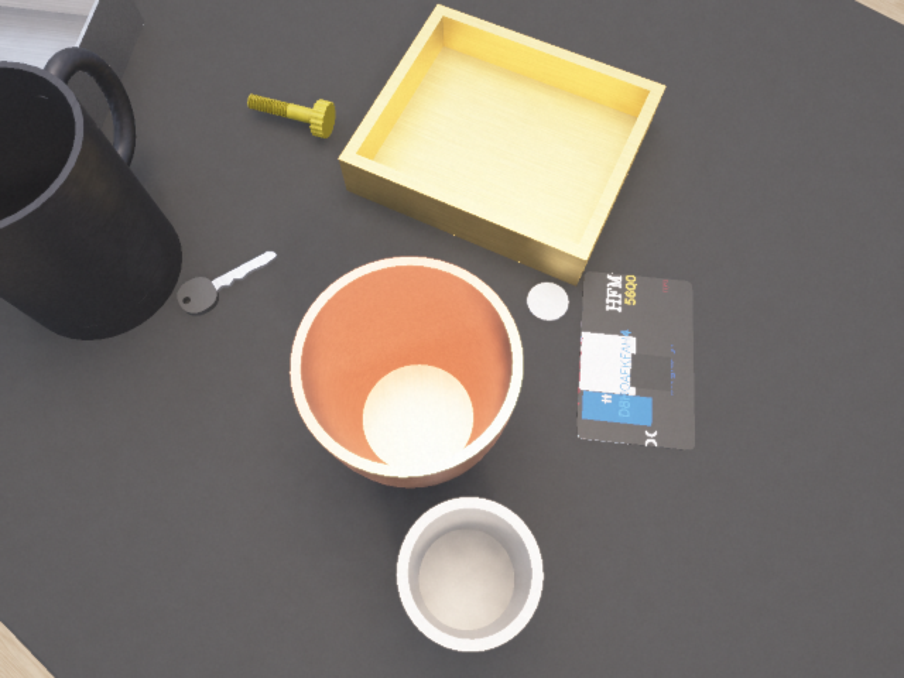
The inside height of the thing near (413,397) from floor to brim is 0.08 m.
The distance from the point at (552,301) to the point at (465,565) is 0.13 m.
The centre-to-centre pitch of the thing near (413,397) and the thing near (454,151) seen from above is 0.15 m.
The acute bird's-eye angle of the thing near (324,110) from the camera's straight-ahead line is 73°.
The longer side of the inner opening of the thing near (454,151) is 0.12 m.
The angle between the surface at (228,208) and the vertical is 90°.
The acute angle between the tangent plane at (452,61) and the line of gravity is 90°.
